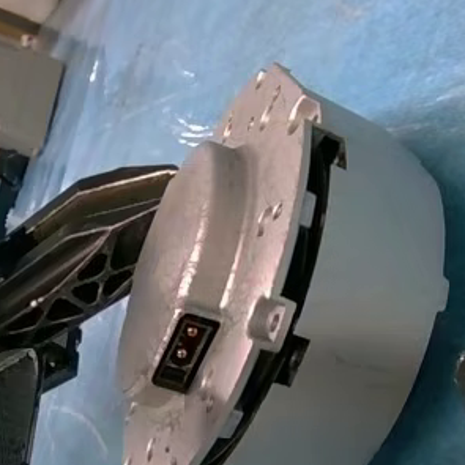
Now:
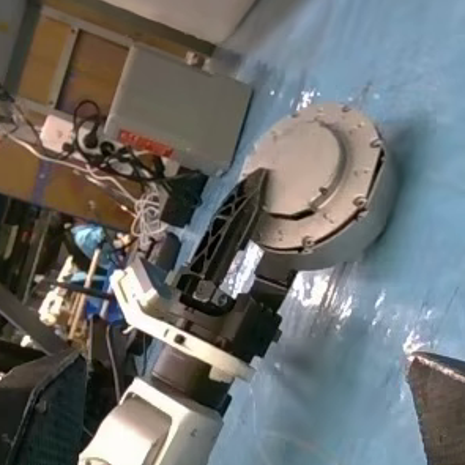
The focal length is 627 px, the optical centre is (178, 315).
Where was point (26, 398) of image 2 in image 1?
on the gripper
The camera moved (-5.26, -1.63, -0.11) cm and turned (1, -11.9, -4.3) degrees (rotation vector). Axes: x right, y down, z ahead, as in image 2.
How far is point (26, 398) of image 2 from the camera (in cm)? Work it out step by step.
Same point in image 1: it moves with the camera, so can't triangulate
Depth: about 8.0 cm
